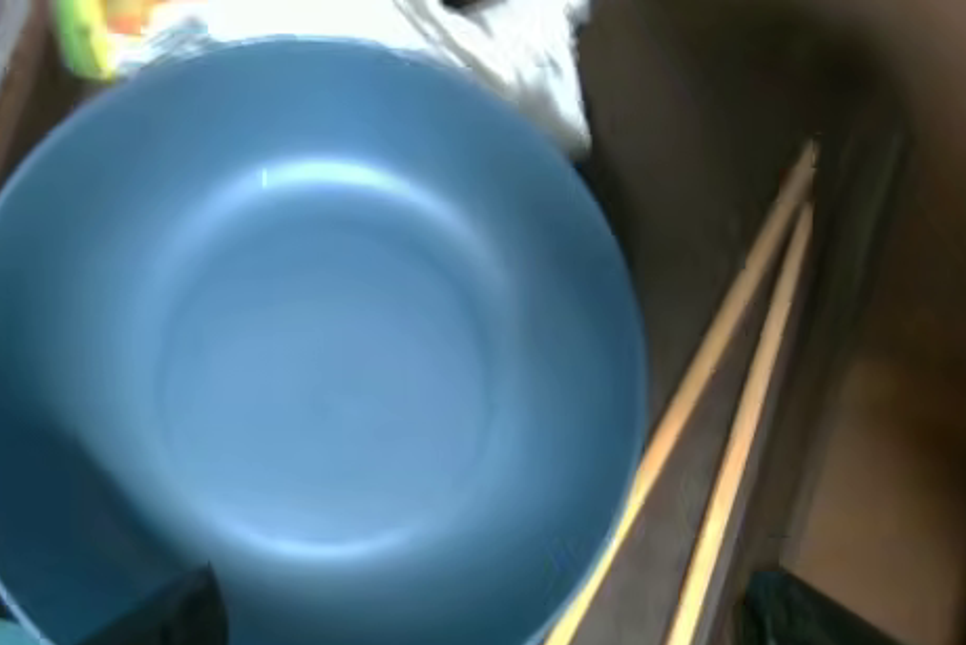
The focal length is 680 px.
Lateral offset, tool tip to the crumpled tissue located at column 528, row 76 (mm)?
Right: 18 millimeters.
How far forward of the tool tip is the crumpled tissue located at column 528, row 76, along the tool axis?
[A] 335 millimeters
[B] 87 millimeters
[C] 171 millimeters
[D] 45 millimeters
[C]
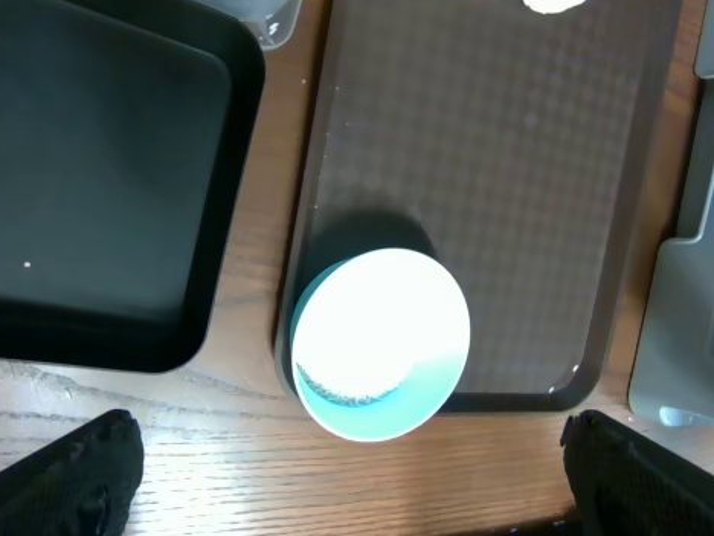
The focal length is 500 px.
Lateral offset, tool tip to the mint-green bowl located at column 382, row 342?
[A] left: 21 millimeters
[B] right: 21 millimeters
[B]
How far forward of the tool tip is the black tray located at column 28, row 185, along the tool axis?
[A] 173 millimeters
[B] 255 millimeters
[A]
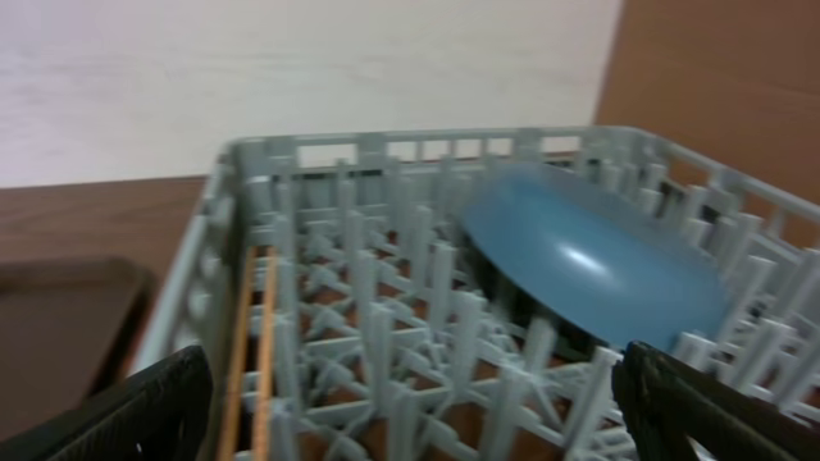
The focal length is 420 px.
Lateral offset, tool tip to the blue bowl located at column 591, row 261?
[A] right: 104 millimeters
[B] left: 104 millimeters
[A]
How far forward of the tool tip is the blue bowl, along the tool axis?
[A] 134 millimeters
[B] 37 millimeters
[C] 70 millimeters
[A]
